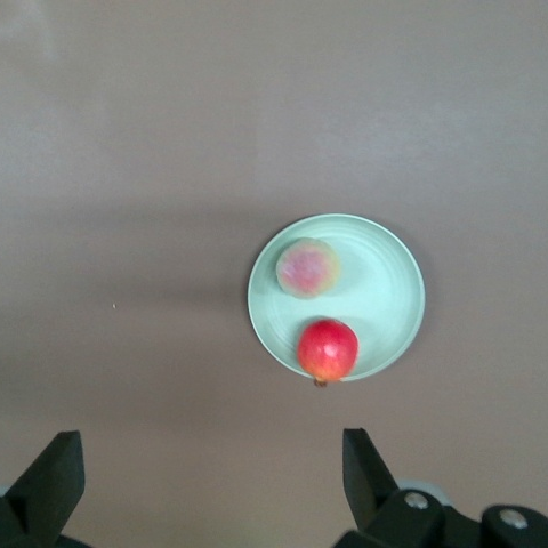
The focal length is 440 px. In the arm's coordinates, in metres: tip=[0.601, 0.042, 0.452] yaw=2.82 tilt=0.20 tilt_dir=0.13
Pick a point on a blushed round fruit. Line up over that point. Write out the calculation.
Blushed round fruit: pixel (309, 267)
Going straight down, the gripper lands at: (287, 261)
Error right in the picture ≈ 0.027 m
Error up in the picture ≈ -0.006 m
Picture right, in the arm's axes = (cos(yaw), sin(yaw)) = (cos(2.82), sin(2.82)) = (-0.949, 0.316)
Picture up, in the arm's axes = (-sin(yaw), cos(yaw)) = (-0.316, -0.949)
Move = error right · picture right + error up · picture up = 0.027 · (-0.949, 0.316) + (-0.006) · (-0.316, -0.949) = (-0.024, 0.014) m
Goal = tip + move = (0.601, 0.042) + (-0.024, 0.014) = (0.577, 0.056) m
Length of the move = √((-0.024)² + 0.014²) = 0.028 m
Lined up already (within 0.02 m)? 0.028 ≥ 0.02, so no
